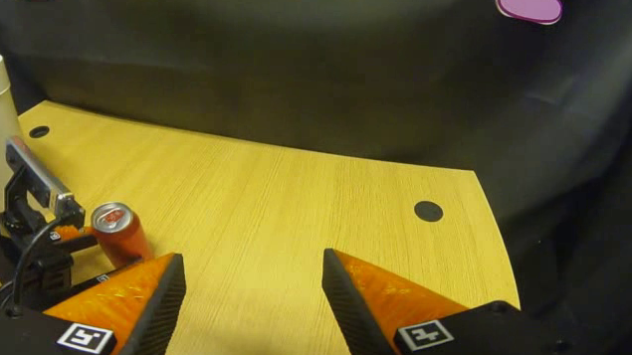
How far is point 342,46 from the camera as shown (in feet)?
1.44

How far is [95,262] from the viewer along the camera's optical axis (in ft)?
1.11

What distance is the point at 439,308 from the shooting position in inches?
4.14

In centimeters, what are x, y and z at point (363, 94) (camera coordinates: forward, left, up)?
(50.7, -8.2, 15.1)

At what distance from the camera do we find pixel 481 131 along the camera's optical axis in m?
0.55

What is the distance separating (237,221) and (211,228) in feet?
0.14

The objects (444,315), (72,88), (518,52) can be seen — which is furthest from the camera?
(72,88)

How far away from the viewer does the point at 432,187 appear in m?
0.59

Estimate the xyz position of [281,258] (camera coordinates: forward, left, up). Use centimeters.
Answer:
(42.5, 4.3, -12.7)

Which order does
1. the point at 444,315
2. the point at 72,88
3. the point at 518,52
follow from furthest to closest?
the point at 72,88
the point at 518,52
the point at 444,315

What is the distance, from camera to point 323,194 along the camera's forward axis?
542mm

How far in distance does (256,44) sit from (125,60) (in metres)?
0.26

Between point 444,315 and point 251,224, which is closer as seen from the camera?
point 444,315

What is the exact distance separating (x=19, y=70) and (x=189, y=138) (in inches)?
18.86

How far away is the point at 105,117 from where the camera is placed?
589mm

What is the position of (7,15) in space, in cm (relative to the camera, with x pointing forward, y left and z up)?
(34.8, 65.7, 36.1)

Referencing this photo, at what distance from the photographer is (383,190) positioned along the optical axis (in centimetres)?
57.0

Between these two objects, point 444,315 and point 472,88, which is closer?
point 444,315

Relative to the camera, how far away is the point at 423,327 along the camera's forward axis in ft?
0.29

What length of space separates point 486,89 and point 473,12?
6.06 inches

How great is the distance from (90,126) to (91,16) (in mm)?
275

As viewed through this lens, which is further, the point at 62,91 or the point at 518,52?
the point at 62,91

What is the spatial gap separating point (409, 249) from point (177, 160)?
1.408 feet
